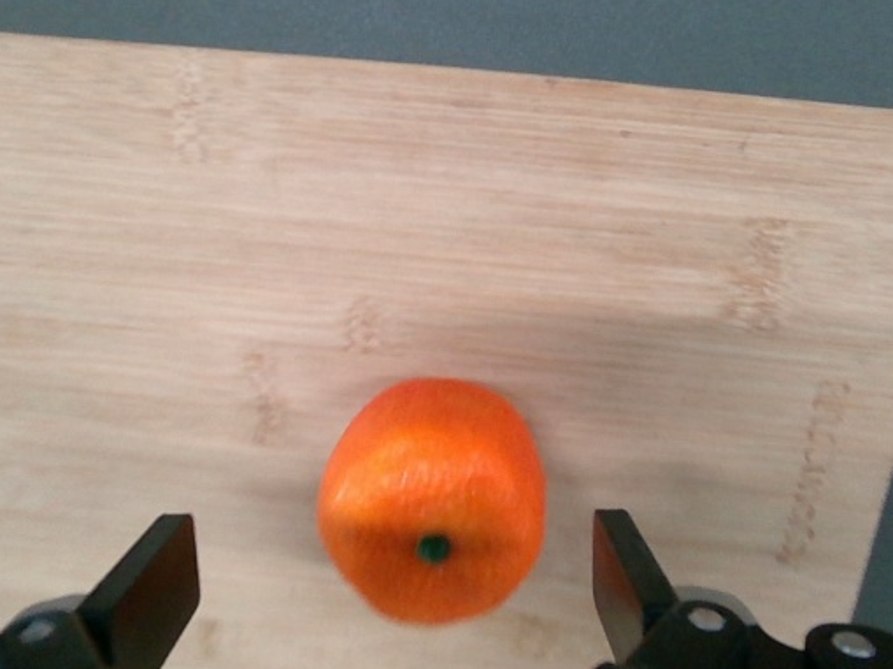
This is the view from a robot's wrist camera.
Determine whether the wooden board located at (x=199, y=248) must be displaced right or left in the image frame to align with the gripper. right
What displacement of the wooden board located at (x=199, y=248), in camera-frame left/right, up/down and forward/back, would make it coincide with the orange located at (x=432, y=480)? right by 0.076 meters / down by 0.064 meters / back by 0.041 meters
